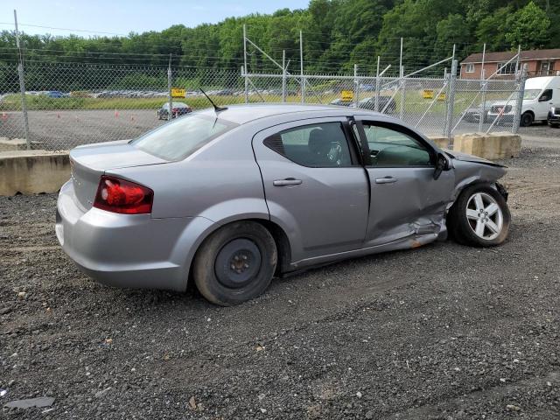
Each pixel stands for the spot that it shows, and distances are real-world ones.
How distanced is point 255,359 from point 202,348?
1.21 feet

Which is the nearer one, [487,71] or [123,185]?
[123,185]

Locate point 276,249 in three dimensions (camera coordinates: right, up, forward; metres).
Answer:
(-0.03, -0.32, 3.91)

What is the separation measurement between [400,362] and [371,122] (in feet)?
7.47

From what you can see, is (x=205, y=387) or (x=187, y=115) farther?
(x=187, y=115)

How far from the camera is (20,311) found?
3637mm

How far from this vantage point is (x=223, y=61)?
21.5 meters

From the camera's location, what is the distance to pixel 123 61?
12.7 meters

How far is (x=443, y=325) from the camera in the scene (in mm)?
3529

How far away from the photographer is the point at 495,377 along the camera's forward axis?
2.90m

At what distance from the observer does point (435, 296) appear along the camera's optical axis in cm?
399

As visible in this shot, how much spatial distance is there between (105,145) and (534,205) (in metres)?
6.04

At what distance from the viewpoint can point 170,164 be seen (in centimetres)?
351

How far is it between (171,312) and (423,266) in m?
2.40

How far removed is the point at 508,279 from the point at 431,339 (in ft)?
4.83

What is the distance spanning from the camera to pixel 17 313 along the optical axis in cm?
361

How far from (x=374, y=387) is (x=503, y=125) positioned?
18.8 meters

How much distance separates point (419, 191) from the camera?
4.66 meters

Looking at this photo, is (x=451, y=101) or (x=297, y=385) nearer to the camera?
(x=297, y=385)

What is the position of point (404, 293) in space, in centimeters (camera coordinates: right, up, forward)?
(103, -69, 403)

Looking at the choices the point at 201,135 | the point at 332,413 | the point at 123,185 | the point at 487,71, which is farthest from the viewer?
the point at 487,71

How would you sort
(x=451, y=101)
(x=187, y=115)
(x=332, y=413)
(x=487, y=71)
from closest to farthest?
1. (x=332, y=413)
2. (x=187, y=115)
3. (x=451, y=101)
4. (x=487, y=71)

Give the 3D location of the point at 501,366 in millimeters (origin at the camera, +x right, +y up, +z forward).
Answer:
(1369, -964, 3018)
